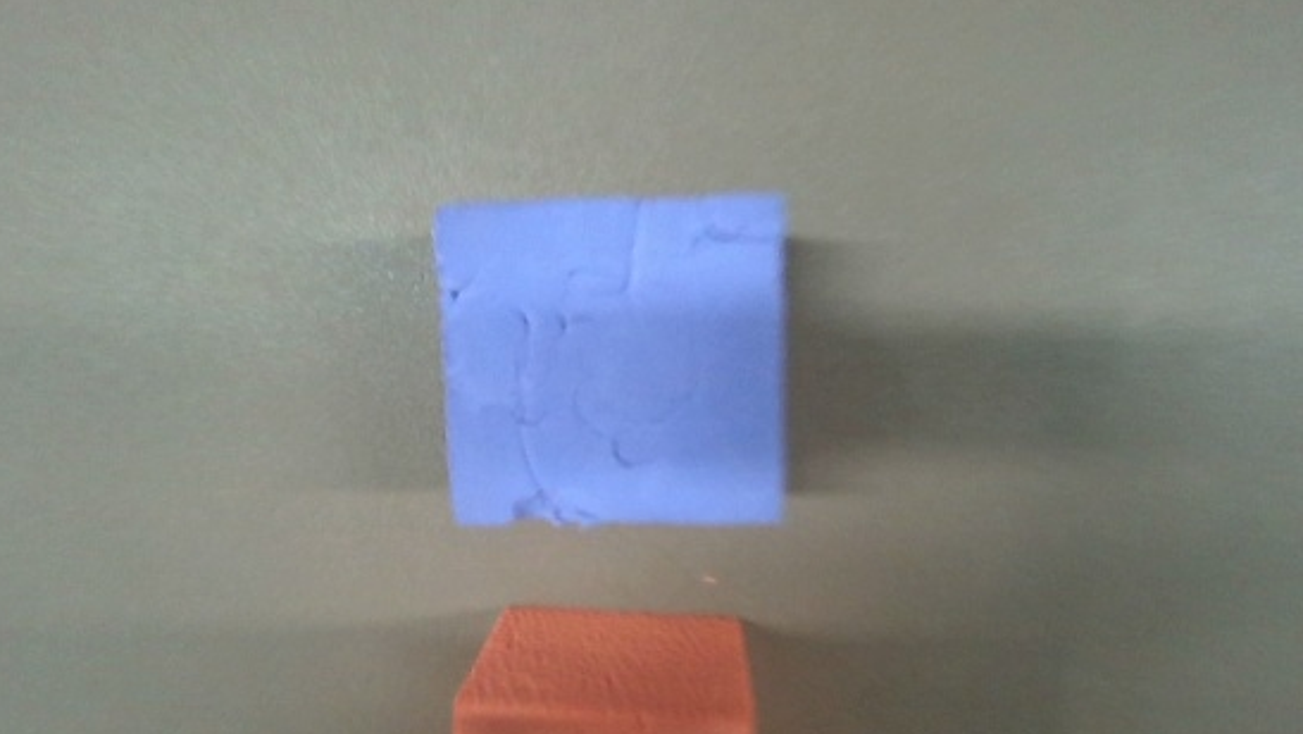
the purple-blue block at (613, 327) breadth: 6.0 cm.
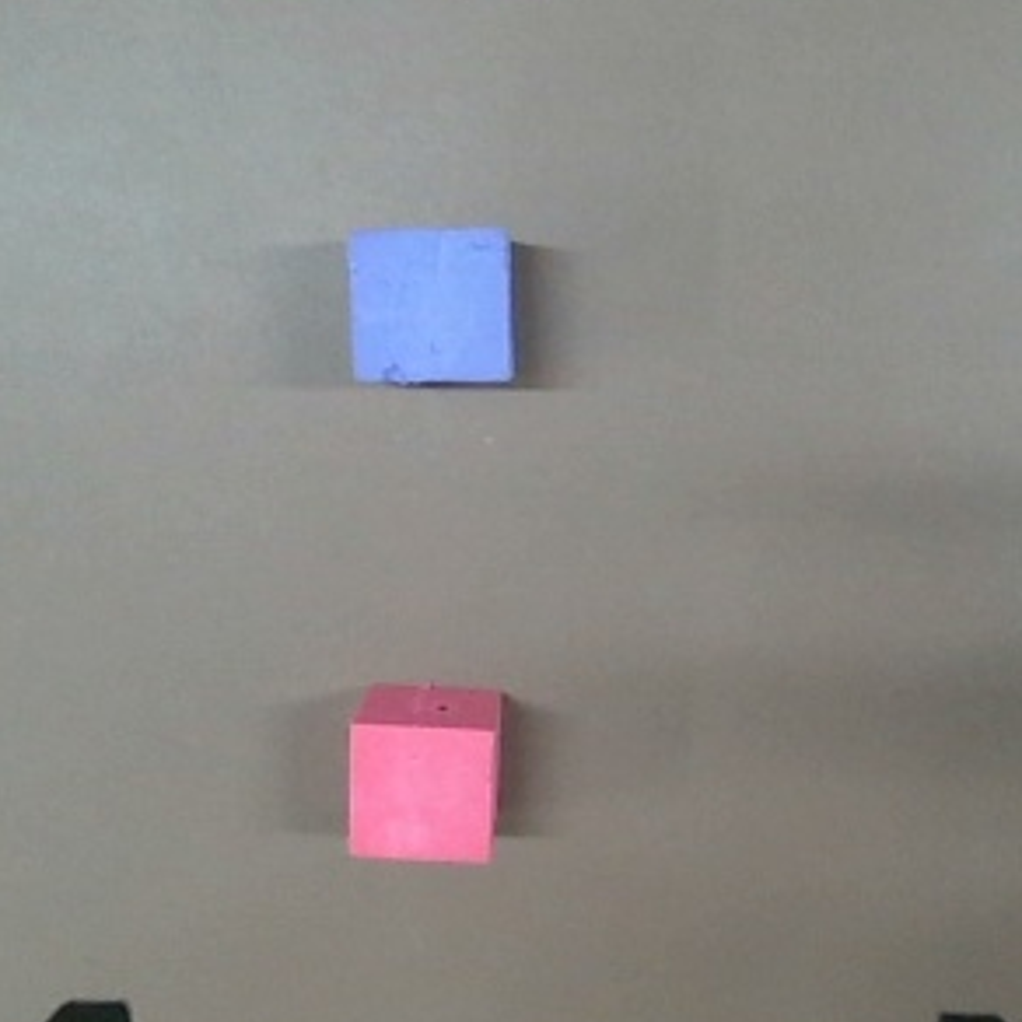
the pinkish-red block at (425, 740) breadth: 6.0 cm.
